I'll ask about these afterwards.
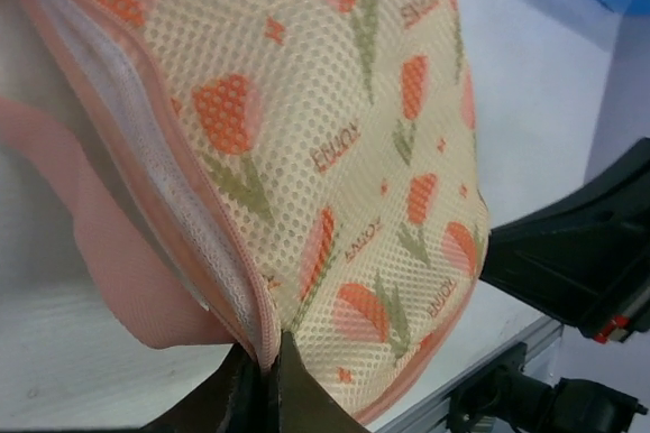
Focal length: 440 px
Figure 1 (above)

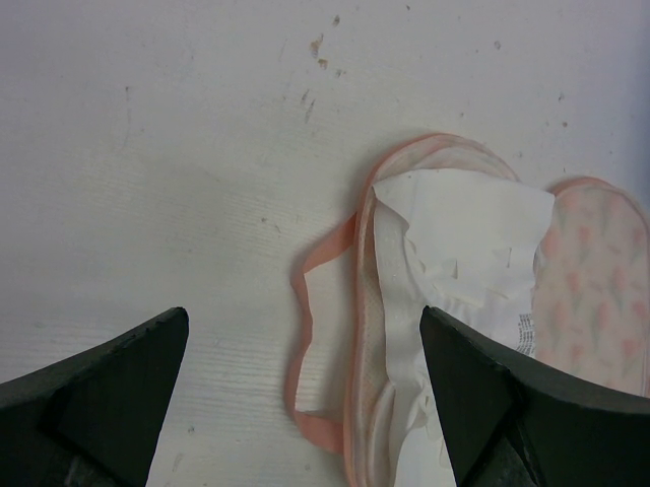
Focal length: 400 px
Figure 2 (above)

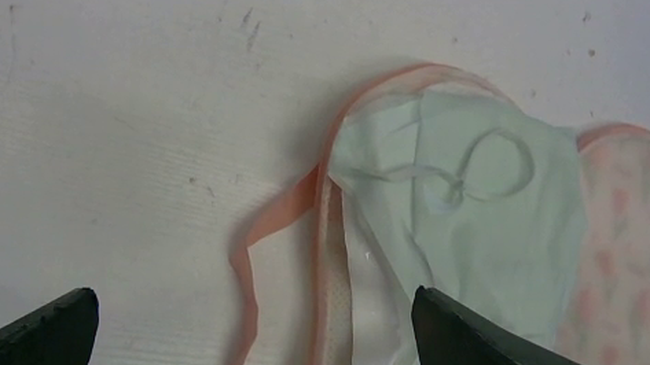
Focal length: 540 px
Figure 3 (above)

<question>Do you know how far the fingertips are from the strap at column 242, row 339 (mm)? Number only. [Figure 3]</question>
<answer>163</answer>
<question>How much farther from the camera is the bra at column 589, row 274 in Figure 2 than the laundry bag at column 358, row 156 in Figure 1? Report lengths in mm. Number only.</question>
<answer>250</answer>
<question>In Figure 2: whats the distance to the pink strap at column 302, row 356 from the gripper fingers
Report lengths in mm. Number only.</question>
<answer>158</answer>
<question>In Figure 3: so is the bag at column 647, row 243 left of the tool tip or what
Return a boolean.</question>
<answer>false</answer>
